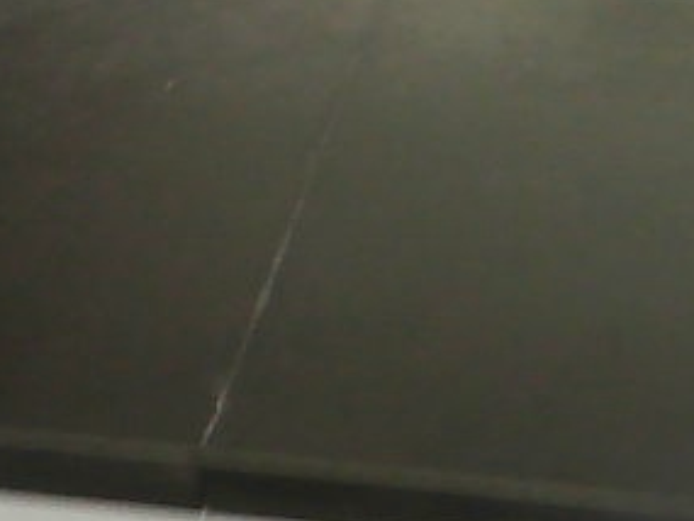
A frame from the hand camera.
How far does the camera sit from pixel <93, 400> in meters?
0.406 m
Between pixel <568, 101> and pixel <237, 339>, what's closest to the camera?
Pixel <237, 339>
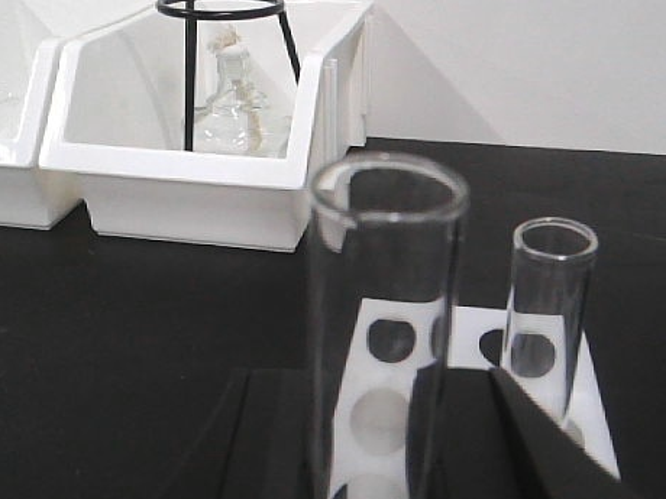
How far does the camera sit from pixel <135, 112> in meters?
0.499 m
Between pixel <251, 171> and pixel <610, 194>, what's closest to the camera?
Pixel <251, 171>
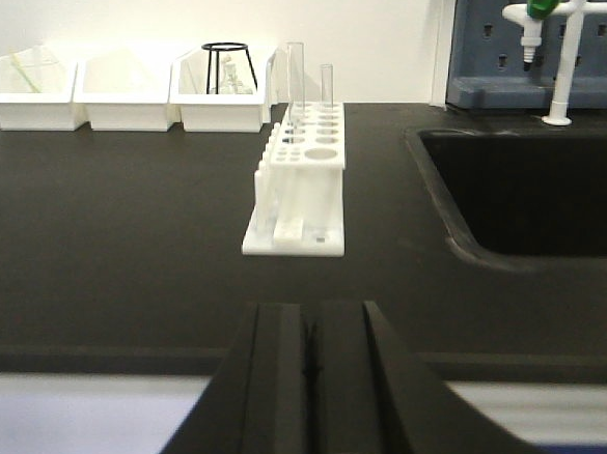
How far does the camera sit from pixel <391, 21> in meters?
0.976 m
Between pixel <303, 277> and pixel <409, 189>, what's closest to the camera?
Pixel <303, 277>
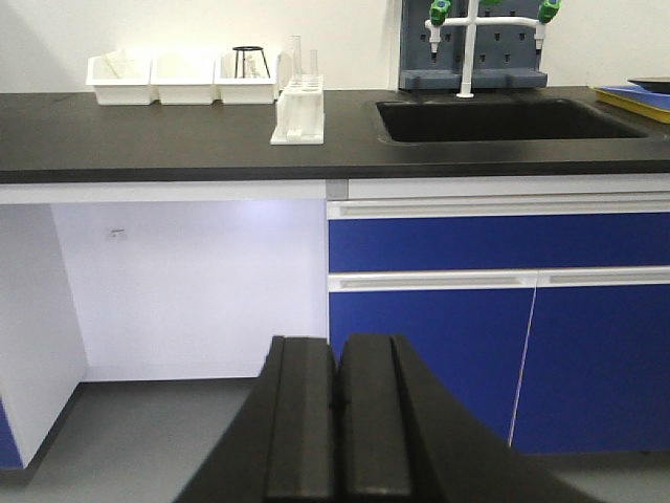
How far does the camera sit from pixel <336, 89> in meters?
1.540 m
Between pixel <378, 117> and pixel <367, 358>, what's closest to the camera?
Pixel <367, 358>
